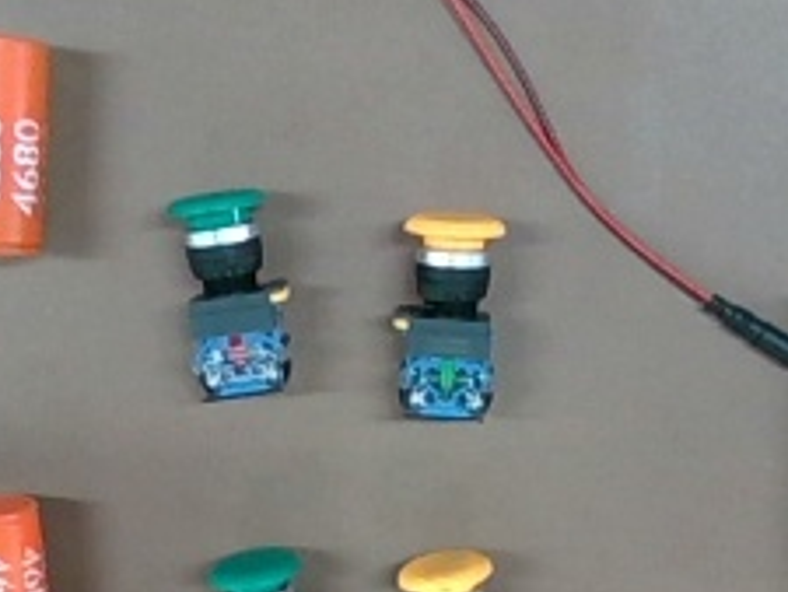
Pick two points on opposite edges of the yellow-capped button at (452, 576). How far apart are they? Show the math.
Actual size ≈ 3.7 cm
Edge pixels: (397, 576), (488, 576)
Apparent size = 488 − 397 = 91 px
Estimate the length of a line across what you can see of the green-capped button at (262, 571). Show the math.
Actual size ≈ 3.5 cm
Edge pixels: (212, 580), (299, 566)
Apparent size = √((299 − 212)² + (580 − 566)²) = 88 px
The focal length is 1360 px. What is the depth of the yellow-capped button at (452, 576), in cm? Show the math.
Depth = focal length × actual size ÷ apparent size = 1360 × 3.7 ÷ 91 = 55.3 cm
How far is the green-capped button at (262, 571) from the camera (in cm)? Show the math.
Depth = focal length × actual size ÷ apparent size = 1360 × 3.5 ÷ 88 = 54.1 cm
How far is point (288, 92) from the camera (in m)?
0.530
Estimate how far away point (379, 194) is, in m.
0.539
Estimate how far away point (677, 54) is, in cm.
52.3
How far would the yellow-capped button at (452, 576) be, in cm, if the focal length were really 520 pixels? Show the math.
Depth = focal length × actual size ÷ apparent size = 520 × 3.7 ÷ 91 = 21.1 cm
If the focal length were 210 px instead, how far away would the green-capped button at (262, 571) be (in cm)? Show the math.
Depth = focal length × actual size ÷ apparent size = 210 × 3.5 ÷ 88 = 8.4 cm
